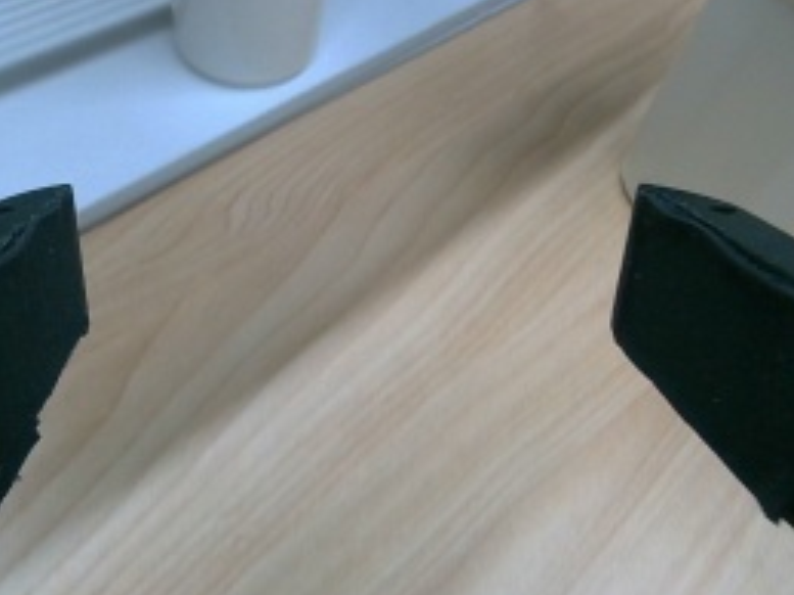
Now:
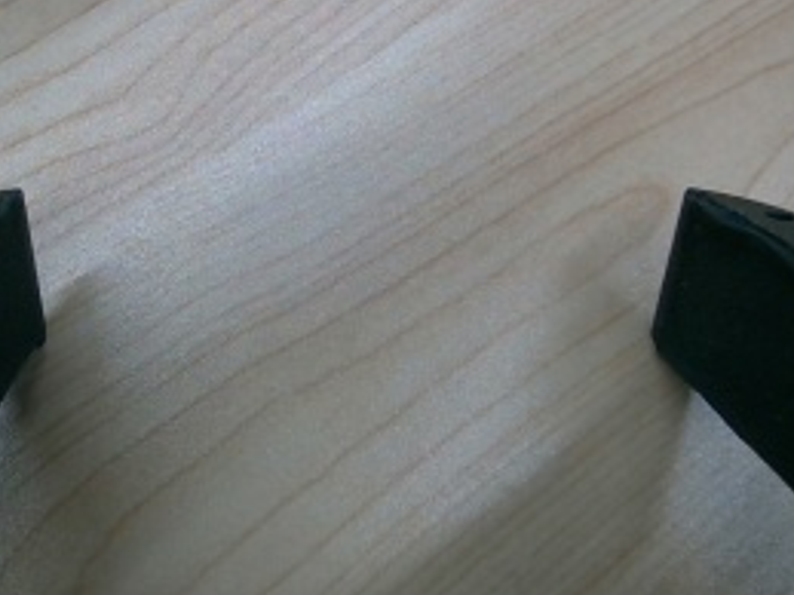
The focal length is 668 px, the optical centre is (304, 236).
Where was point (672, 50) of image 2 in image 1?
out of view
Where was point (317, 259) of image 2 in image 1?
out of view
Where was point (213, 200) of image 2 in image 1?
out of view
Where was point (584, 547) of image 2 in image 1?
out of view
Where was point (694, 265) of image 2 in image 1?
on the gripper
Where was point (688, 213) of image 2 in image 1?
on the gripper
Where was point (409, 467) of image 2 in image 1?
out of view
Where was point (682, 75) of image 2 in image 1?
out of view
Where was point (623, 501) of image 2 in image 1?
out of view
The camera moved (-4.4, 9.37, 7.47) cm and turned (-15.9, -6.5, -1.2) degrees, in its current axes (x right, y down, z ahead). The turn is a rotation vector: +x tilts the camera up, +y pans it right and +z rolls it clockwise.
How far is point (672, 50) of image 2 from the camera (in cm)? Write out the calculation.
Match in image 1: out of view, so can't triangulate
Depth: about 12.1 cm
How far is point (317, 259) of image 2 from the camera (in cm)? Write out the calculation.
Match in image 1: out of view, so can't triangulate
Depth: about 10.5 cm
